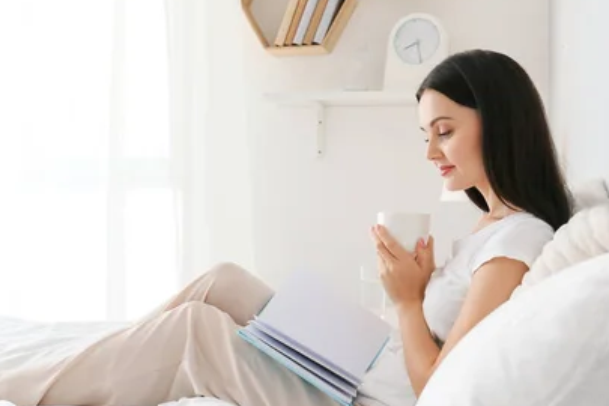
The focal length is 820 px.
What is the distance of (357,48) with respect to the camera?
8.88 ft

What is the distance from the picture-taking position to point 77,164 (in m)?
2.80

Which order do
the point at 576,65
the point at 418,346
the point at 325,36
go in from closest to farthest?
the point at 418,346 < the point at 576,65 < the point at 325,36

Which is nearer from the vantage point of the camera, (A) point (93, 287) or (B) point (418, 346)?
(B) point (418, 346)

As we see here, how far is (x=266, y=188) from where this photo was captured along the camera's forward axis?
2.78 meters

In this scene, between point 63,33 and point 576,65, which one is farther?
point 63,33

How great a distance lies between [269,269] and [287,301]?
1422 mm

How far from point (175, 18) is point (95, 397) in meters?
1.72

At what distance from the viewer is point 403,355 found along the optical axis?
1.35 meters

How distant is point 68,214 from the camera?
2799 millimetres

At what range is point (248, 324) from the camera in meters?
1.37

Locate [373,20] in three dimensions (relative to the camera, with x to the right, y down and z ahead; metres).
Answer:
(0.23, -0.60, 2.70)

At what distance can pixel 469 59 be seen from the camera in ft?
4.60

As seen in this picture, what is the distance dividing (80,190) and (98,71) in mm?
410

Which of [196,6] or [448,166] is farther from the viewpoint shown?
[196,6]

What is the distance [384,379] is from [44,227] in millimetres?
1812

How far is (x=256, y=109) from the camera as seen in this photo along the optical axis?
281 centimetres

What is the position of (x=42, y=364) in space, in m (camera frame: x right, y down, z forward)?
(-0.43, 0.27, 1.34)

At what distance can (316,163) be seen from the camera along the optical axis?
2753 mm

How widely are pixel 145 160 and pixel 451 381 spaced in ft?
7.09

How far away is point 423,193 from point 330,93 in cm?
45

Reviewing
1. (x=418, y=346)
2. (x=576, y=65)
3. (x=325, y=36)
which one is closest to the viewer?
(x=418, y=346)

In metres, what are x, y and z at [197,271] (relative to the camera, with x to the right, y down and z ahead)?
(-0.36, 0.23, 2.72)
